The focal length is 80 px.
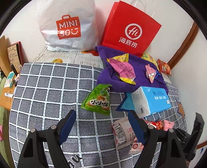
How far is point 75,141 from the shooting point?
0.14 meters

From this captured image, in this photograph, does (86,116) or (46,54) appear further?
(46,54)

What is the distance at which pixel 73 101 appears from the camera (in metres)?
0.18

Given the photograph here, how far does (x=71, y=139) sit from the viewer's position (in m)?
0.14

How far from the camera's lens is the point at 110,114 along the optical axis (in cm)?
19.7

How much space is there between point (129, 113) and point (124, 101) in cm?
12.7

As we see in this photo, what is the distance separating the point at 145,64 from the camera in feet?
1.31

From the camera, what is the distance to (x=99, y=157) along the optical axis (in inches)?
5.03

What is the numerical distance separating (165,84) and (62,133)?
0.46 metres

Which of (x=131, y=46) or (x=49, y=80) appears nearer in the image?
(x=49, y=80)

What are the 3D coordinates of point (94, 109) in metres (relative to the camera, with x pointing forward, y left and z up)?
(0.186, 0.019, -0.048)

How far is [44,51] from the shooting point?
256mm

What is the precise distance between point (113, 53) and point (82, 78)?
0.679 feet

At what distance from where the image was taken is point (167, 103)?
0.693ft

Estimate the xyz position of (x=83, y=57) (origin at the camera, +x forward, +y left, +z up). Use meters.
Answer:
(0.291, 0.075, 0.128)

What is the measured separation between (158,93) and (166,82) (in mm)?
311

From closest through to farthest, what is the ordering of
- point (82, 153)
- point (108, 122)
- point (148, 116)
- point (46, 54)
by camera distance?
point (82, 153) < point (108, 122) < point (148, 116) < point (46, 54)

